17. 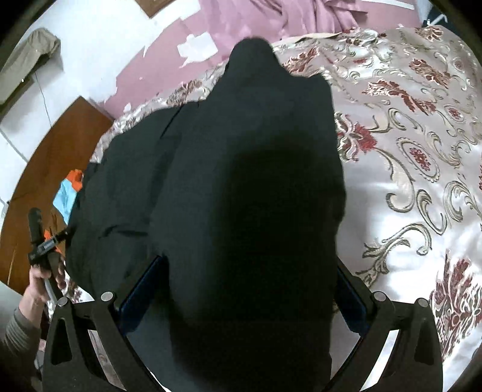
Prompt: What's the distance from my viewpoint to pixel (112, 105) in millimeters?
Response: 1037

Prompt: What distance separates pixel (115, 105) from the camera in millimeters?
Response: 1042

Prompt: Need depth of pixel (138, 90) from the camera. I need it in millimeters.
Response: 924

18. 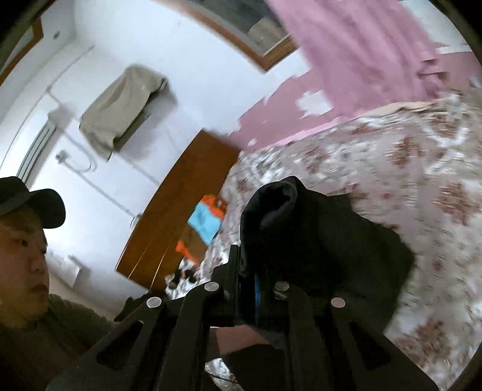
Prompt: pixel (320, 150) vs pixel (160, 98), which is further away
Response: pixel (160, 98)

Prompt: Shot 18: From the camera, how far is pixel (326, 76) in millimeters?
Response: 664

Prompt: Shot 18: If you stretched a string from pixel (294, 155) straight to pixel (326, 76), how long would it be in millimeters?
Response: 460

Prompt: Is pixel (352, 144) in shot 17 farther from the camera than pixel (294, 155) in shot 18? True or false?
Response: false

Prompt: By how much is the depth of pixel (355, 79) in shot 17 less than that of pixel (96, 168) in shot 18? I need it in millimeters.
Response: 867

